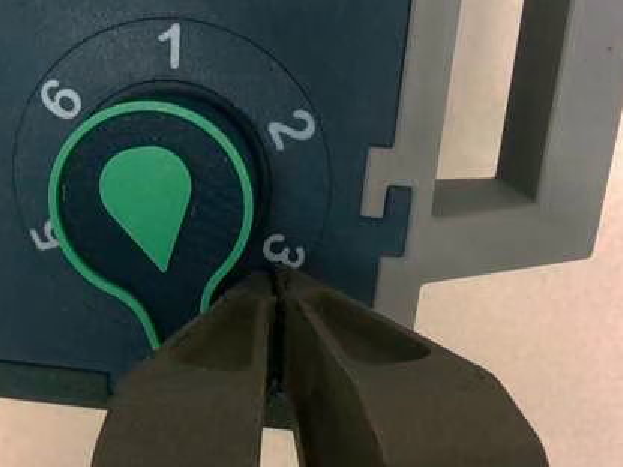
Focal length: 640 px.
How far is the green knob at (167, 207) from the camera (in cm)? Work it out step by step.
Physical size ≈ 4.1 cm
Opposite edges: (82, 122), (230, 270)
Size in the image = √((230 - 82)² + (270 - 122)²) = 209 px
Depth = focal length × physical size / size in the image = 640 × 4.1 / 209 = 12.6 cm
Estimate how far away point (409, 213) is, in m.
0.145
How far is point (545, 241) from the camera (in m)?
0.144
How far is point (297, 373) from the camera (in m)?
0.116
